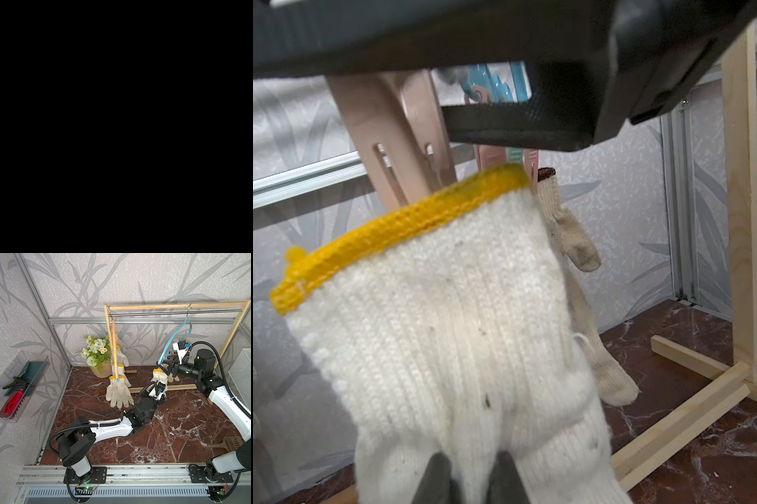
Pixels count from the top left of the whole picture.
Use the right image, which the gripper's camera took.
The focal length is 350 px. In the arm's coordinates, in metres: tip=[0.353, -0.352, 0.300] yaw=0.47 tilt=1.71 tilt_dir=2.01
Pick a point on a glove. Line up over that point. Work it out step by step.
Glove: at (448, 341)
Going straight down, the gripper lands at: (472, 469)
Gap right in the picture ≈ 0.002 m
Gap up in the picture ≈ 0.009 m
Picture right, in the arm's axes = (cos(yaw), sin(yaw)) = (cos(0.47), sin(0.47)) = (0.892, 0.453)
Picture up, in the arm's axes = (-sin(yaw), cos(yaw)) = (-0.453, 0.892)
Move = gap right × picture right + gap up × picture up = 0.002 × (0.892, 0.453) + 0.009 × (-0.453, 0.892) = (-0.002, 0.009) m
New position = tip + move = (0.353, -0.352) + (-0.002, 0.009) = (0.351, -0.343) m
Distance to move = √((-0.002)² + 0.009²) = 0.009 m
Lined up before moving (within 0.02 m)? 0.009 < 0.02, so yes
